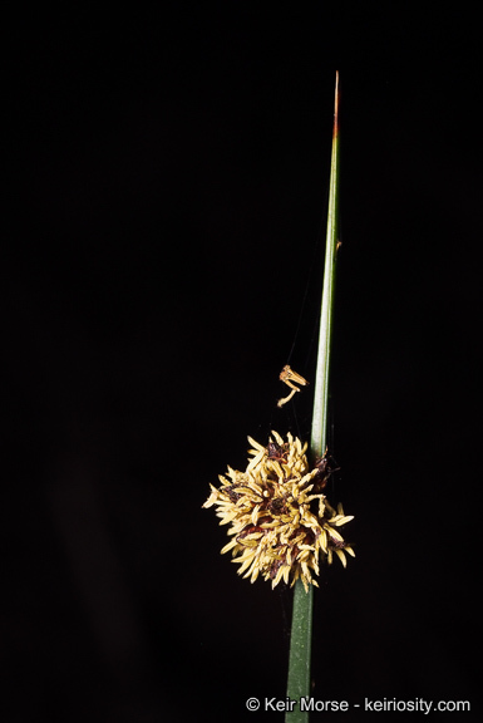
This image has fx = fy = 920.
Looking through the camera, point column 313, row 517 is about 9.1 centimeters away.
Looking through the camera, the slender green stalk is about 9.3 centimeters away.
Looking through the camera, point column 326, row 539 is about 9.3 centimeters away.
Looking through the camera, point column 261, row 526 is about 9.4 centimeters away.
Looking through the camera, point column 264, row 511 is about 9.4 centimeters away.
